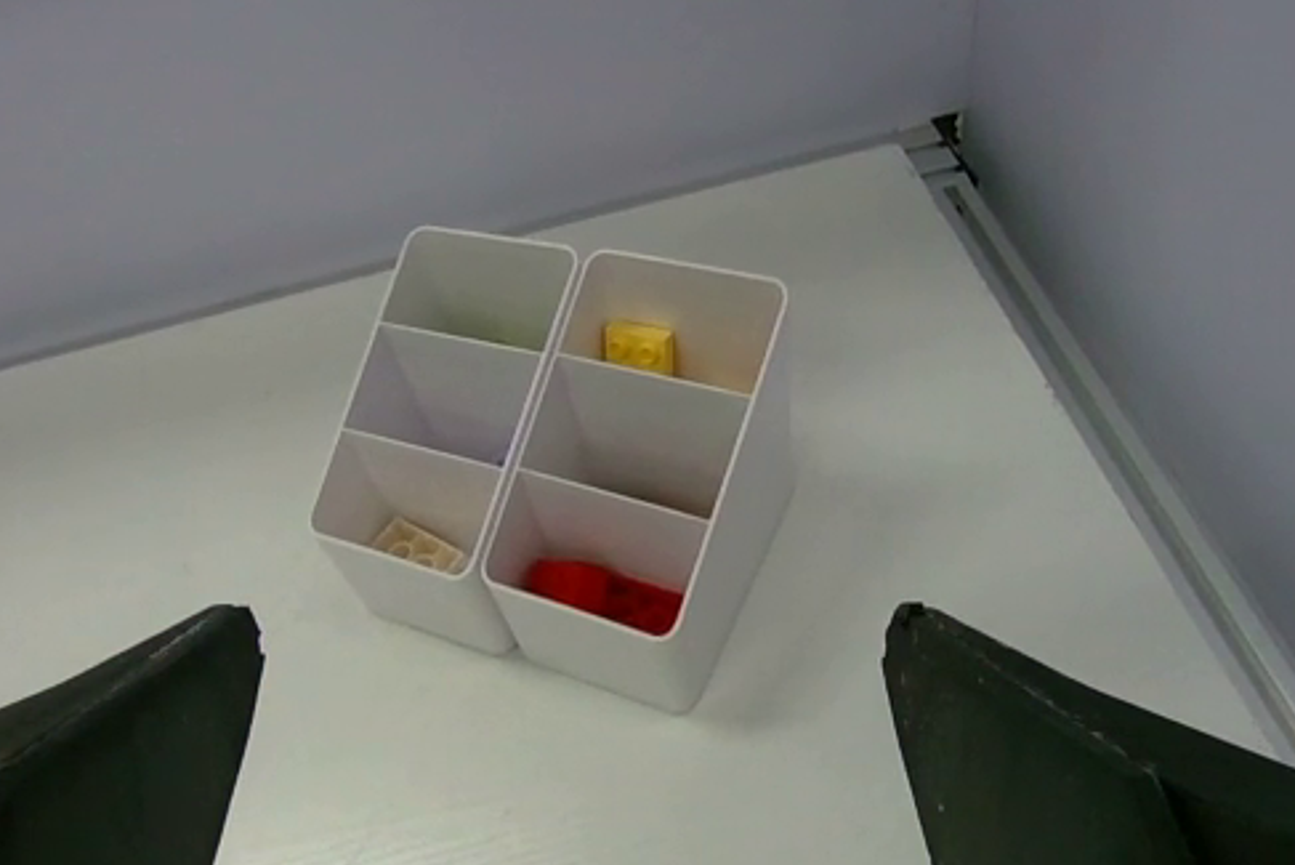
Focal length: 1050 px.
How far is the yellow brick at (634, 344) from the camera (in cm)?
50.2
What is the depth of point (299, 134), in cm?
66.3
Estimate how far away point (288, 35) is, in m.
0.614
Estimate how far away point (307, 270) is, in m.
0.743
